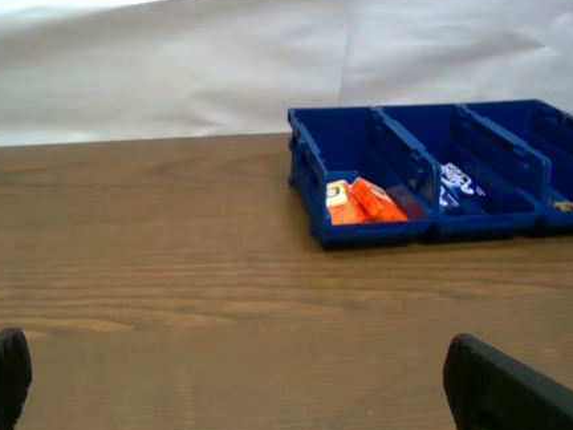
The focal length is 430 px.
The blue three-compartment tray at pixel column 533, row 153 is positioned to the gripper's right.
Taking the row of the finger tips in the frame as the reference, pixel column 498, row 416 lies below it.
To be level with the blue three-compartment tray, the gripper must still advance 11.7 inches.
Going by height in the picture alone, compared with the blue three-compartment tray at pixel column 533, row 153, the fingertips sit lower.
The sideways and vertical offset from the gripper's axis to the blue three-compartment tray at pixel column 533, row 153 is 9.8 inches to the right and 2.2 inches down.
